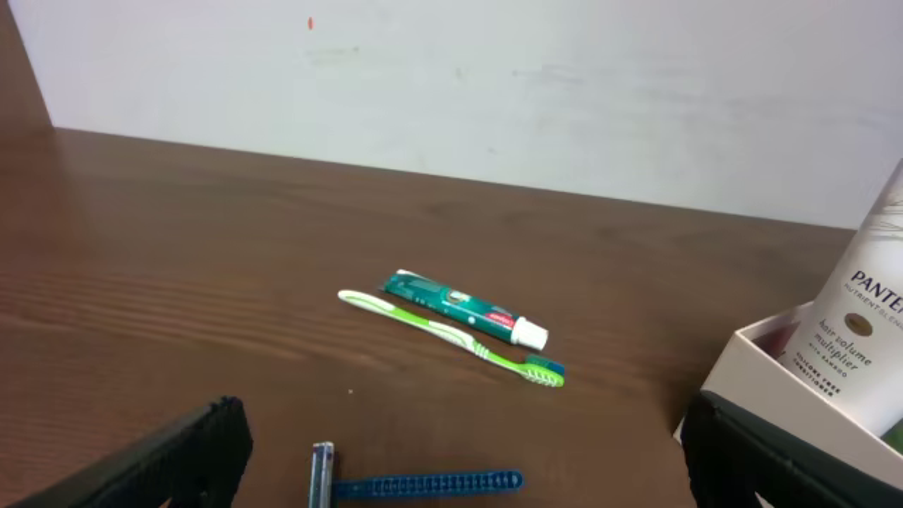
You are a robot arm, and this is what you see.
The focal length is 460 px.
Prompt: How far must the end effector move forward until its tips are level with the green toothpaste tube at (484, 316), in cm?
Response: Approx. 22.5 cm.

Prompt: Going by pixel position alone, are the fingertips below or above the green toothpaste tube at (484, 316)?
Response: Below.

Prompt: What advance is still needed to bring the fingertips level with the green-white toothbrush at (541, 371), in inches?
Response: Approx. 7.2 in.

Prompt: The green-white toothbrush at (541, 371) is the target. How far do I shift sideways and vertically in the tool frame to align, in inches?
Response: Right 2.4 in; down 5.7 in.

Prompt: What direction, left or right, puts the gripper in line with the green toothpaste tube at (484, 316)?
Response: Right.

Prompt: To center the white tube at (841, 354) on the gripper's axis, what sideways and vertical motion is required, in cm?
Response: Right 18.4 cm; down 6.5 cm.

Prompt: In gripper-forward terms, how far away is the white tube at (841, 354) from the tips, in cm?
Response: Approx. 10.2 cm.

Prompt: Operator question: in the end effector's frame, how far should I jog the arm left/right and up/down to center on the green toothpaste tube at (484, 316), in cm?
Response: Right 2.3 cm; down 12.5 cm.

